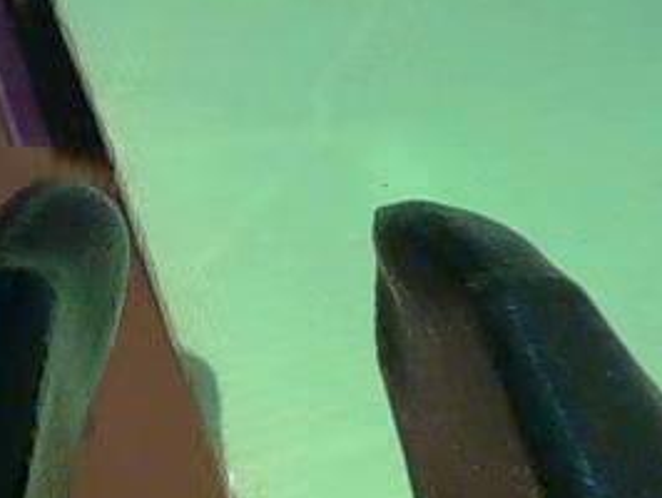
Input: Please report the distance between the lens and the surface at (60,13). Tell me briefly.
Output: The camera is 19.1 cm from the surface at (60,13).
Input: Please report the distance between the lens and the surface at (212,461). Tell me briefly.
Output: The camera is 15.7 cm from the surface at (212,461).
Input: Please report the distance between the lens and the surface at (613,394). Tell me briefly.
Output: The camera is 7.1 cm from the surface at (613,394).
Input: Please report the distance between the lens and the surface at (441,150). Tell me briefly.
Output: The camera is 21.2 cm from the surface at (441,150).
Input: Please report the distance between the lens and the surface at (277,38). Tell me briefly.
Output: The camera is 20.9 cm from the surface at (277,38).
